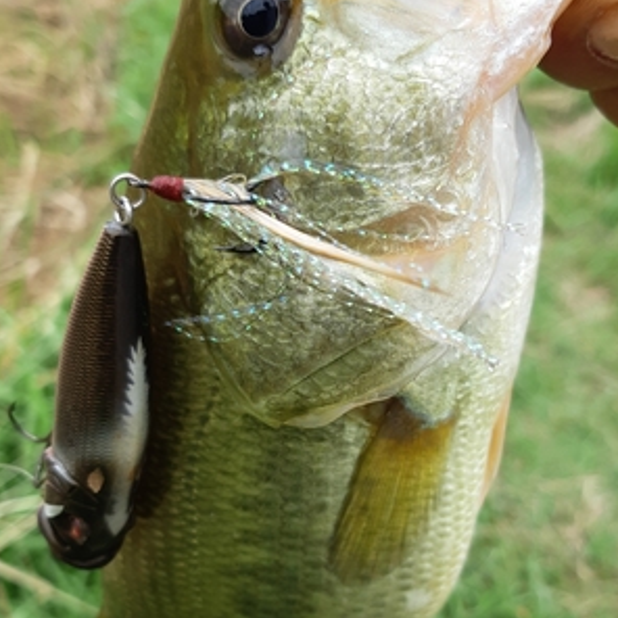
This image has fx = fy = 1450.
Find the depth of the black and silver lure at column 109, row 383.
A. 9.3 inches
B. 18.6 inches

A. 9.3 inches

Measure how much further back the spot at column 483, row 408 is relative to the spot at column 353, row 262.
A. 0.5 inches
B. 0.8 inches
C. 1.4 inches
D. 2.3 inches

C. 1.4 inches

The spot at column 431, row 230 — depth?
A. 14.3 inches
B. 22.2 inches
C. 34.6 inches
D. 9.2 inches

D. 9.2 inches

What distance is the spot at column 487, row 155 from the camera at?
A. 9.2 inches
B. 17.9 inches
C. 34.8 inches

A. 9.2 inches

